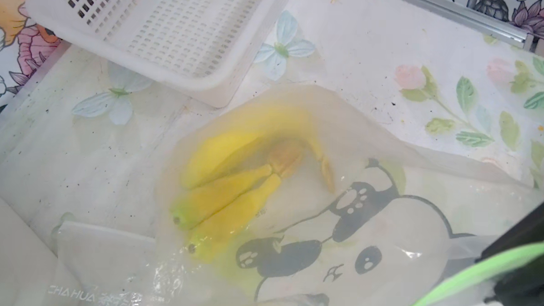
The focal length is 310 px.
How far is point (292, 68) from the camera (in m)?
0.451
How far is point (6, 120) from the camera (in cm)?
44.3
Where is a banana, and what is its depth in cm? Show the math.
Pixel: (214, 195)
Endpoints: (173, 221), (254, 169)
Span in pixels = sqrt((254 - 173)^2 + (221 - 169)^2) = 96 px
Actual span: about 11.3 cm
Distance = focal length * actual span / span in pixels = 310 * 11.3 / 96 = 36.5 cm
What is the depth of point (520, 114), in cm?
42.5
